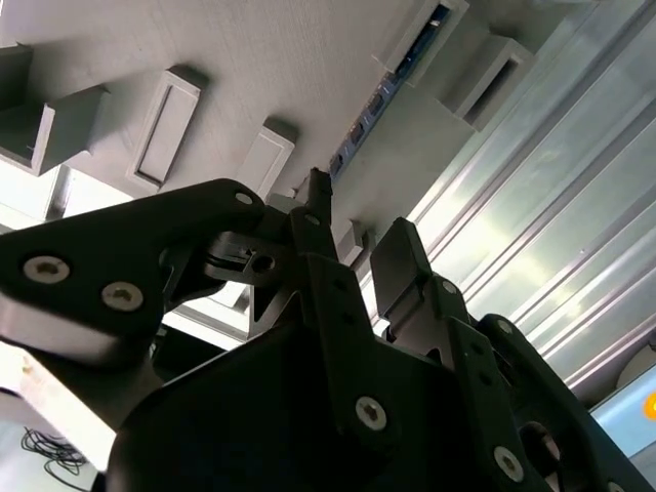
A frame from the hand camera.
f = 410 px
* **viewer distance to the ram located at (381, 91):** 178 mm
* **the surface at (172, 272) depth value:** 91 mm
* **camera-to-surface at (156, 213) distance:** 91 mm
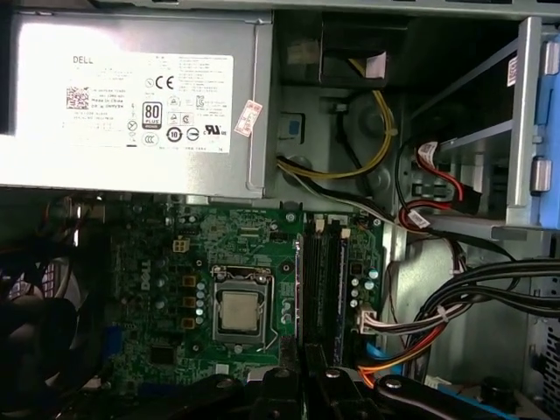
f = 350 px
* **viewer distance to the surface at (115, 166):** 154 mm
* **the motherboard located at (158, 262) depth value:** 291 mm
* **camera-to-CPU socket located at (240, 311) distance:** 292 mm
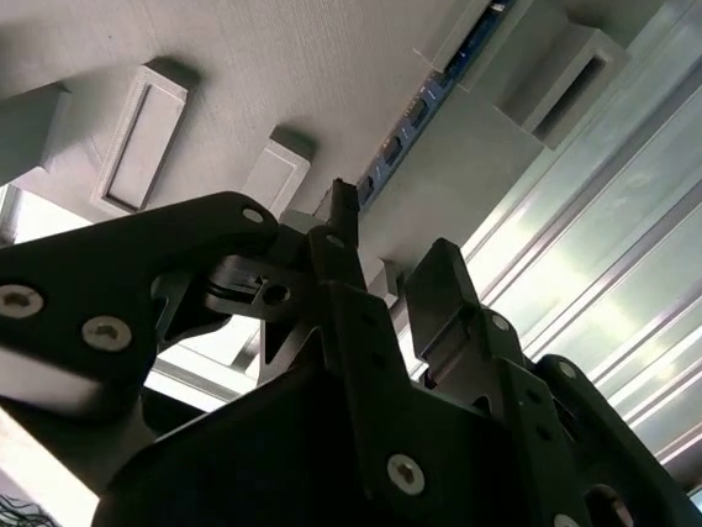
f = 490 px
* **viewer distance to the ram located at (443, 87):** 154 mm
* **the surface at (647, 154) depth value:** 191 mm
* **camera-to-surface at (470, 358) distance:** 114 mm
